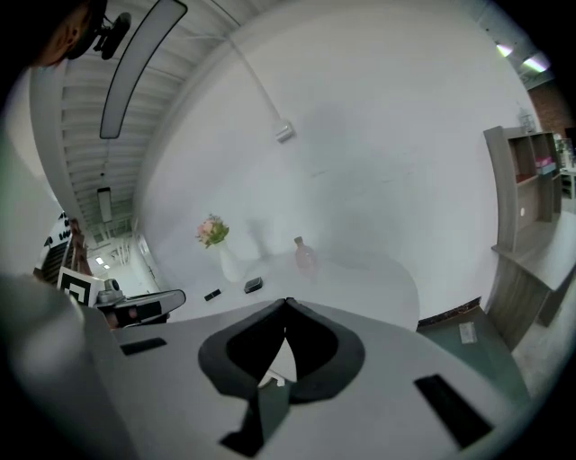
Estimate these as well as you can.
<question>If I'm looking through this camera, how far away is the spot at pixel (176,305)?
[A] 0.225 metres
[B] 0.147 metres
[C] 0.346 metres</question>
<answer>[B] 0.147 metres</answer>
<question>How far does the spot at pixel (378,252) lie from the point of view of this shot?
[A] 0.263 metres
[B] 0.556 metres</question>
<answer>[B] 0.556 metres</answer>
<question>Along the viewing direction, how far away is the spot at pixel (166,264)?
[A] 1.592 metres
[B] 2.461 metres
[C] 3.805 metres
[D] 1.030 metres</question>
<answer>[A] 1.592 metres</answer>
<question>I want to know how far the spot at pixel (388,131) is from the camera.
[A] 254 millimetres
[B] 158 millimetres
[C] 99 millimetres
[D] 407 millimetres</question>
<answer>[D] 407 millimetres</answer>
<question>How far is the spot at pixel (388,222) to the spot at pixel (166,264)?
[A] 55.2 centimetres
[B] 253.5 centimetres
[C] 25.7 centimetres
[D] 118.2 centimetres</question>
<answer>[B] 253.5 centimetres</answer>
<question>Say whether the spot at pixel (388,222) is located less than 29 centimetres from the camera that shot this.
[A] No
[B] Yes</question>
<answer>[A] No</answer>
